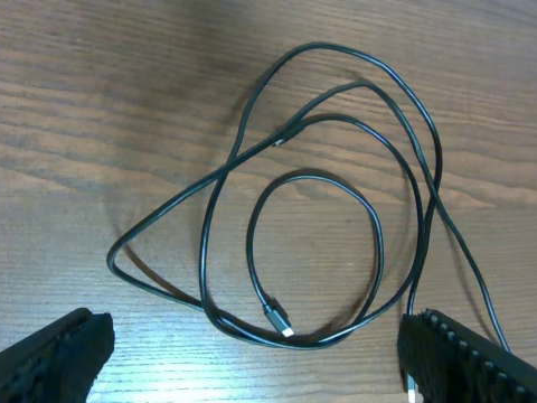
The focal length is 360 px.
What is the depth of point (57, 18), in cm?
25.1
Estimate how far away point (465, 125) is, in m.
0.348
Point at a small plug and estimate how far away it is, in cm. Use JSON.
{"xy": [274, 312], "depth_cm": 27.8}
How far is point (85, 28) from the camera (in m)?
0.256
